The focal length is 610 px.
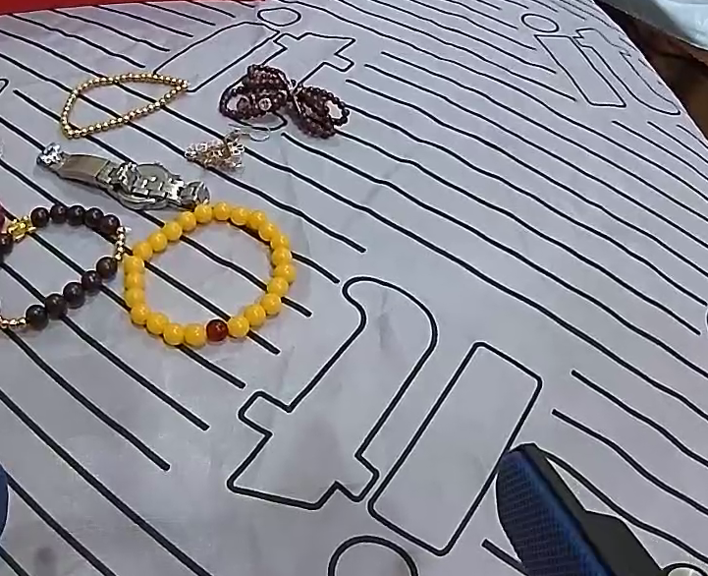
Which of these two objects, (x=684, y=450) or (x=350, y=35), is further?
(x=350, y=35)

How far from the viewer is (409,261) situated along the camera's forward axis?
0.767 ft

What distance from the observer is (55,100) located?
270 mm

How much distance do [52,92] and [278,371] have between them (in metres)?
0.197

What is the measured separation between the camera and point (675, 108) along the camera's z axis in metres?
0.337

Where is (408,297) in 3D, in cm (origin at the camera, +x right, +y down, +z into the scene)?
(2.0, 0.3, 22.3)

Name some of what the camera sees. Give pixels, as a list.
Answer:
- orange bead bracelet (207, 271)
- silver watch band (123, 178)
- purple bead strand (287, 103)
- thin gold bead chain (119, 103)

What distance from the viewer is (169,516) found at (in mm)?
162

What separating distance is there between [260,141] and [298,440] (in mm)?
143

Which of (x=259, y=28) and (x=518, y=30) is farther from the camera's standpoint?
(x=518, y=30)

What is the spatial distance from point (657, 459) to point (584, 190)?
13.1 cm

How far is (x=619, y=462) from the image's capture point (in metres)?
0.192

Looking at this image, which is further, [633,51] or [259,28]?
[633,51]

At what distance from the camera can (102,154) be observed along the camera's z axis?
25.2 centimetres

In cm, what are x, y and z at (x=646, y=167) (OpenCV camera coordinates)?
(15.6, -6.2, 29.0)

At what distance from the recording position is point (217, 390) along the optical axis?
190mm

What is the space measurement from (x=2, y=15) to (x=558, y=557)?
0.418 meters

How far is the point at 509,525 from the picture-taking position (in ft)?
0.378
